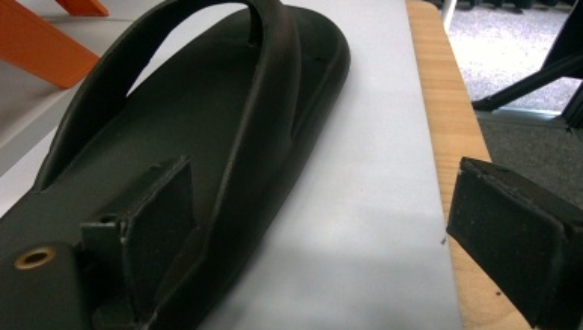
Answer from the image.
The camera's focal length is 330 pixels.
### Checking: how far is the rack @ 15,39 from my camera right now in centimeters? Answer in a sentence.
It's about 17.4 cm away.

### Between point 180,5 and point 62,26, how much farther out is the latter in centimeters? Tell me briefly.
About 11.4 cm further away.

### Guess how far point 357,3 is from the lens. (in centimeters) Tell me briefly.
33.3 cm.

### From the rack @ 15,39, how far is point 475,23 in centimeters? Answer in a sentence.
That's roughly 195.6 cm.

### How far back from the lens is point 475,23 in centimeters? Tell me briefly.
Approximately 165.8 cm.

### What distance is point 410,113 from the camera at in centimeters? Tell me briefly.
Roughly 20.1 cm.

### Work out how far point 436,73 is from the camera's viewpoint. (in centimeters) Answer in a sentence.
It's 26.7 cm away.

